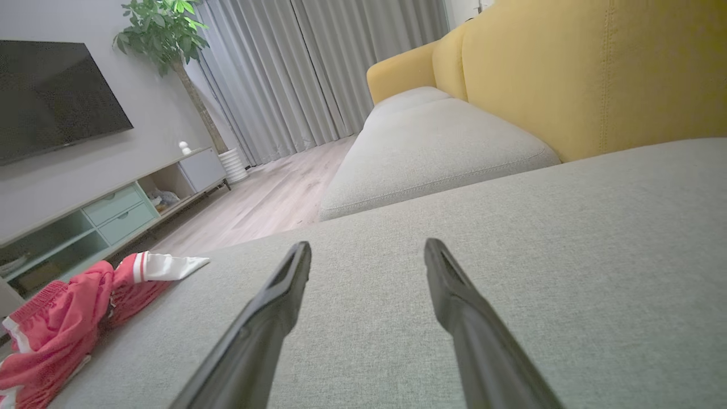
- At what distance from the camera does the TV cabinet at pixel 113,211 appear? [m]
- 1.89 m
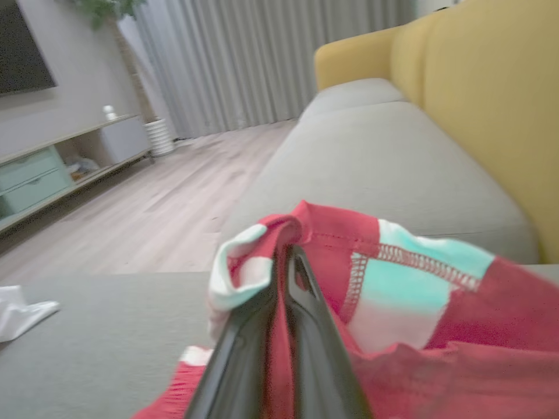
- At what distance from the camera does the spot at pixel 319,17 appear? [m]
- 3.10 m
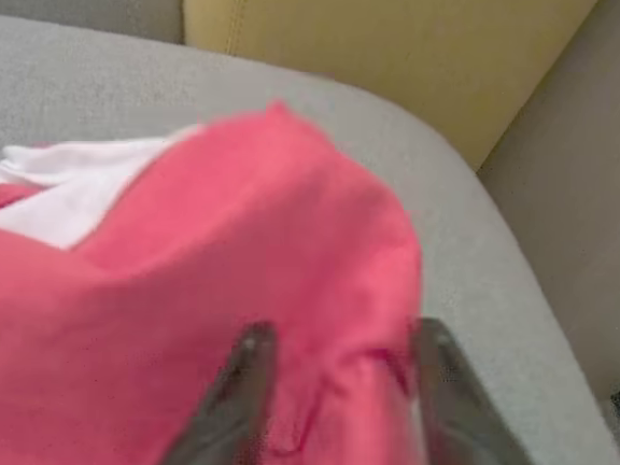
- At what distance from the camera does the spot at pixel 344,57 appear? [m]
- 0.41 m
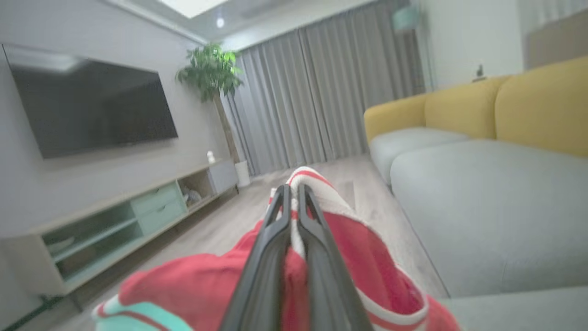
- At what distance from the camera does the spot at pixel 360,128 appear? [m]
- 3.47 m
